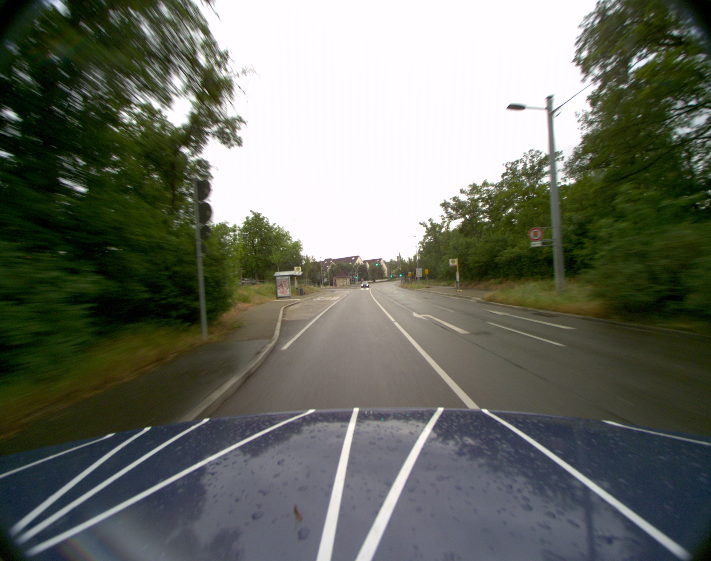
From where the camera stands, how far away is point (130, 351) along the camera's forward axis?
475cm

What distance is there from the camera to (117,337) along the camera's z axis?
5.74m

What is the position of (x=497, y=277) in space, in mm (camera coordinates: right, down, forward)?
(15089, -656, 26881)

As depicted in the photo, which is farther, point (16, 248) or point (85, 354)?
point (85, 354)

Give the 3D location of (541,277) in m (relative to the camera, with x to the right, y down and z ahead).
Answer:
(15.16, -0.50, 20.55)

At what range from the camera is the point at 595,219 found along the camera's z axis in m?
16.7

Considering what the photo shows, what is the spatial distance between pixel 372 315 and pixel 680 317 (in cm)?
966

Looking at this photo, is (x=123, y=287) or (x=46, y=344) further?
(x=123, y=287)

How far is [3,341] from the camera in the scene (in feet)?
9.67

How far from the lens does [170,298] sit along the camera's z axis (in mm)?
6717

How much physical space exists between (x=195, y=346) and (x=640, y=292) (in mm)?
11558

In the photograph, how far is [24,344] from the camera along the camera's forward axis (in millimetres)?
3126

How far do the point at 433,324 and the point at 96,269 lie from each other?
29.7 feet

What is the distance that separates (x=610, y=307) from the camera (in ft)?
23.4

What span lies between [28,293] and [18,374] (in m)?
1.11

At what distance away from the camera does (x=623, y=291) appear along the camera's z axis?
696cm

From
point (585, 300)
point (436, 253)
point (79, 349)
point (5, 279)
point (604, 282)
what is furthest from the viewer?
point (436, 253)

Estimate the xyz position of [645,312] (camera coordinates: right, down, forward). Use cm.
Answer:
(860, 87, 744)

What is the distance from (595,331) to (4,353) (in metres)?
12.8

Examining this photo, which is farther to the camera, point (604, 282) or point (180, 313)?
point (604, 282)

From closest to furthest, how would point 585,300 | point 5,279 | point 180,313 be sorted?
point 5,279
point 180,313
point 585,300

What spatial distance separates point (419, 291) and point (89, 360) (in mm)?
29921

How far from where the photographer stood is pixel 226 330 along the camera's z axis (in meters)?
8.59
